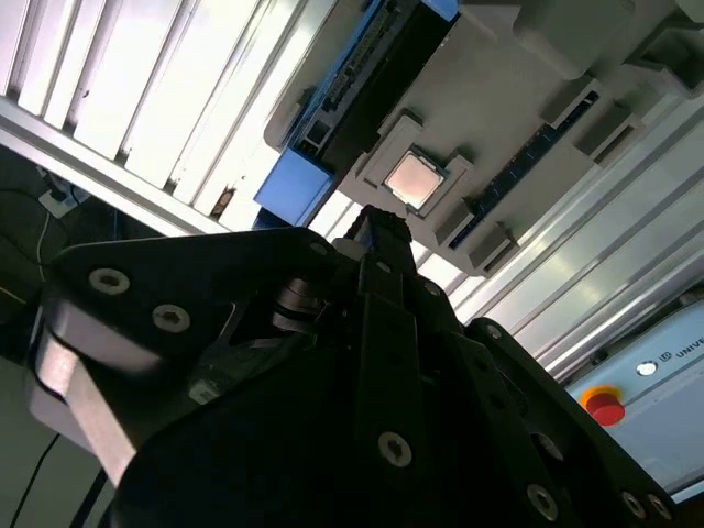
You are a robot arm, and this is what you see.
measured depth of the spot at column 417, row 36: 14 cm
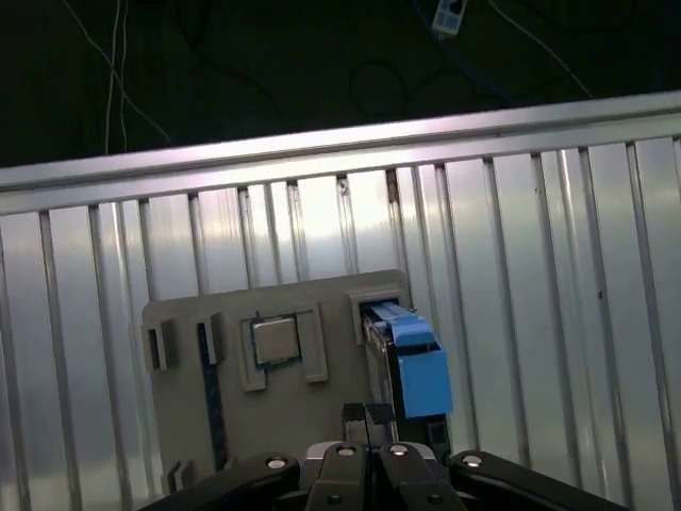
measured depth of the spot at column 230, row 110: 117 cm
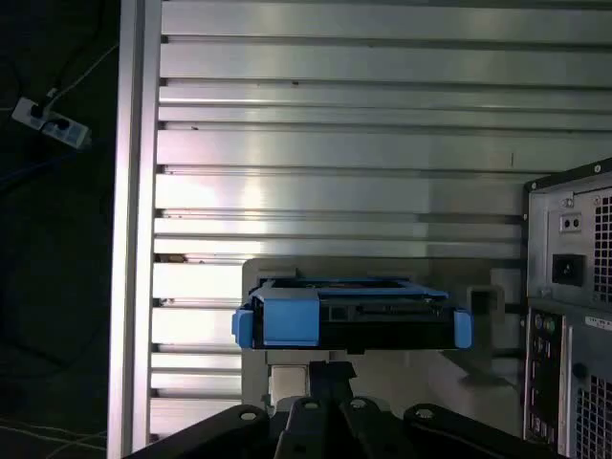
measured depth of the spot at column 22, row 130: 117 cm
